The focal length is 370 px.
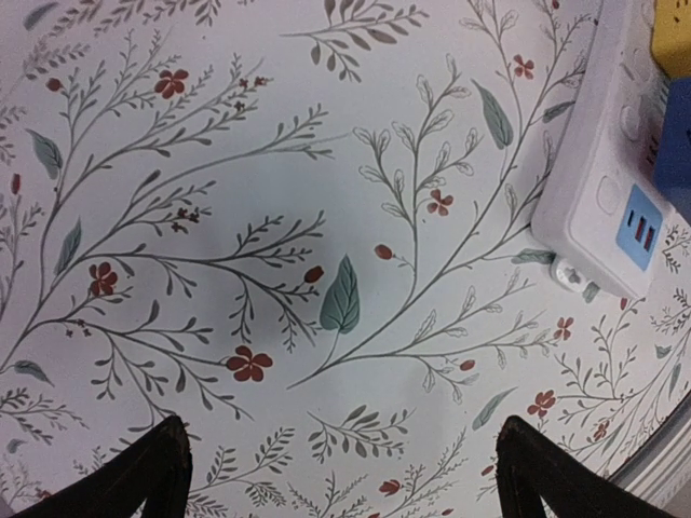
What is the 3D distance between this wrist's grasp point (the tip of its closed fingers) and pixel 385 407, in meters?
0.078

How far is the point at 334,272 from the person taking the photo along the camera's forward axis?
153 millimetres

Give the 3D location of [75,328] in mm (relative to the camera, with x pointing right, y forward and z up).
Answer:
(-125, 139, -35)

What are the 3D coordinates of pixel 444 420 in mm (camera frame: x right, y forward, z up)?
(52, 170, -85)

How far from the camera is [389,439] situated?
0.549 feet

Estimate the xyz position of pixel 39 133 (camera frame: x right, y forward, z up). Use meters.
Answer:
(-0.142, 0.126, 0.056)

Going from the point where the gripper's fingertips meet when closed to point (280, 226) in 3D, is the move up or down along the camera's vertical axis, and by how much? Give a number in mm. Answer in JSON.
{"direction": "up", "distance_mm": 64}

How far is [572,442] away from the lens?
0.190 m

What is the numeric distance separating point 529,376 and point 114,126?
23.8cm

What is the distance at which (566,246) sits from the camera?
0.142m

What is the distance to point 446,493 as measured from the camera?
0.178 metres

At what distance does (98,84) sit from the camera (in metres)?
0.128

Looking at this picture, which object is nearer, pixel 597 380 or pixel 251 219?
pixel 251 219

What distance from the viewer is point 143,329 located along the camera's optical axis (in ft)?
0.473

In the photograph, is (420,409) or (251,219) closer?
(251,219)

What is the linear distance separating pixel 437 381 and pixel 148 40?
0.208 meters

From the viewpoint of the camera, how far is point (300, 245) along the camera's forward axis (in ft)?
0.492

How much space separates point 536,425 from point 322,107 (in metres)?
0.207

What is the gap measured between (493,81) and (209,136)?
0.434 feet

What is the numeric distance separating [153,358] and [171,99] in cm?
11.3

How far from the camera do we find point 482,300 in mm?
165

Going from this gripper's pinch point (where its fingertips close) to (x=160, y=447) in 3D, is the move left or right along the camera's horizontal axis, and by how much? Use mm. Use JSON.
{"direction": "left", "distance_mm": 46}

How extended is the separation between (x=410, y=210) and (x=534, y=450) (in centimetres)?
10.7

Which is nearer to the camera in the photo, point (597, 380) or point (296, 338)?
point (296, 338)

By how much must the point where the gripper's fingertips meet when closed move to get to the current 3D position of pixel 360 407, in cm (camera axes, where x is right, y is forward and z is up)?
(0.8, 7.0, -2.0)
